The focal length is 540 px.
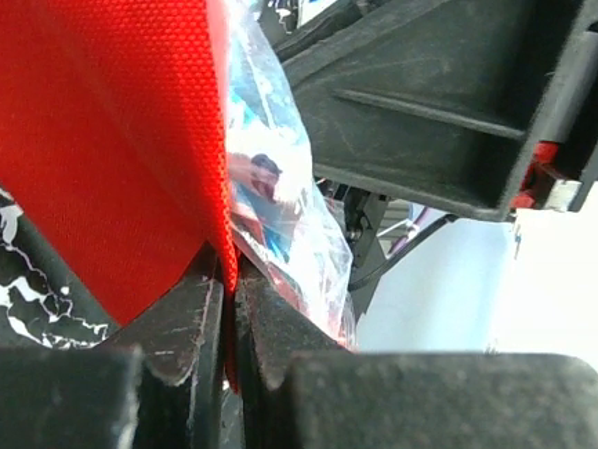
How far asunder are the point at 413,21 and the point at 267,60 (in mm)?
38

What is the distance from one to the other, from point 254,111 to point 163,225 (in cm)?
3.7

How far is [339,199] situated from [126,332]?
1.260ft

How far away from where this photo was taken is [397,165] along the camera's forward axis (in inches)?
6.05

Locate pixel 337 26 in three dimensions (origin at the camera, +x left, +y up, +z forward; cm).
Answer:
(-1.1, 5.6, 15.3)

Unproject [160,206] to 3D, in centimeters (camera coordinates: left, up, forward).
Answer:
(3.4, 0.4, 13.0)

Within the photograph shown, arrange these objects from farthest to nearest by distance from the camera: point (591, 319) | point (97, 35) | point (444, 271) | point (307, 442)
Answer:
1. point (591, 319)
2. point (444, 271)
3. point (97, 35)
4. point (307, 442)

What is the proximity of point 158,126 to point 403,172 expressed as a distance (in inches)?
2.99

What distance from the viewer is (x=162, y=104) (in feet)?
0.326

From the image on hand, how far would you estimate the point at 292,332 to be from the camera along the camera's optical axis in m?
0.088

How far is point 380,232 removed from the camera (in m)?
0.539

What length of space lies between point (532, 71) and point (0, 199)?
0.205m

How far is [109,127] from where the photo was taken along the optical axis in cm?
12.2

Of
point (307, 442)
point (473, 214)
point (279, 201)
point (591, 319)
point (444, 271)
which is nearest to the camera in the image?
point (307, 442)

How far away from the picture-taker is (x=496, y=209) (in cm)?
14.8

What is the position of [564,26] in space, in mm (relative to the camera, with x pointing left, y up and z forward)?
(-60, 45, 126)

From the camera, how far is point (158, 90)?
0.098 meters

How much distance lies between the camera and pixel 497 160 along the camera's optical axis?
146mm

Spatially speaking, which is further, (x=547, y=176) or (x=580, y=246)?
(x=580, y=246)

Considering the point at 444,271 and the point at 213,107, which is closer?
the point at 213,107

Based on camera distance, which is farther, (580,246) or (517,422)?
(580,246)

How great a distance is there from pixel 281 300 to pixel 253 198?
3.1cm

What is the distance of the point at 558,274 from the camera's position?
101.9 centimetres
